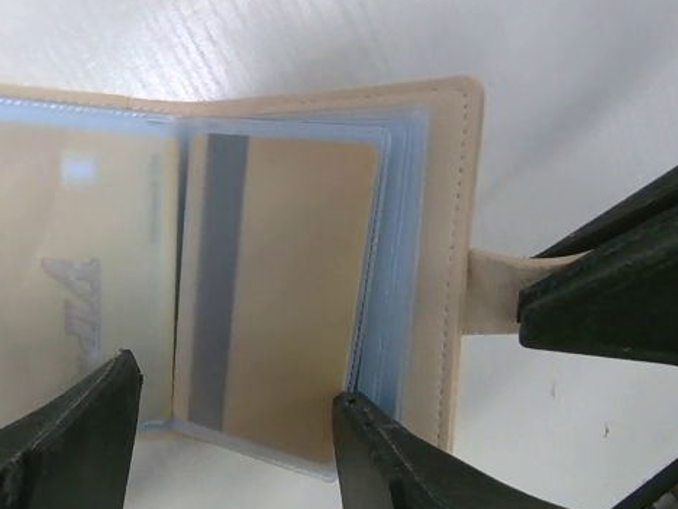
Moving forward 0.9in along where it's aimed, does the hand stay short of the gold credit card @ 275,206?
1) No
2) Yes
2) Yes

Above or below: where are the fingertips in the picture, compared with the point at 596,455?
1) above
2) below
1) above

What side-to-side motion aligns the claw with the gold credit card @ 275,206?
right: 1.2cm

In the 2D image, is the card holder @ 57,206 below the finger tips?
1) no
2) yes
1) no

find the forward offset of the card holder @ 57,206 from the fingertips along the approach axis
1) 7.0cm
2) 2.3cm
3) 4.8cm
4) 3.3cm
3) 4.8cm

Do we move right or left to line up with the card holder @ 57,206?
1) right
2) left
2) left

